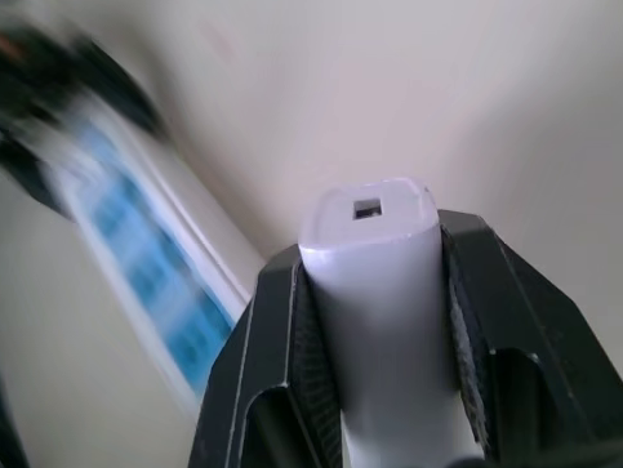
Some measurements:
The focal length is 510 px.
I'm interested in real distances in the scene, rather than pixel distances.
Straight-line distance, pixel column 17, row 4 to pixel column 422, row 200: 10.4 inches.
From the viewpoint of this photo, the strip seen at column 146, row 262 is 8.3 inches away.
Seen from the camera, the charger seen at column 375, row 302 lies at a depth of 3.0 inches.
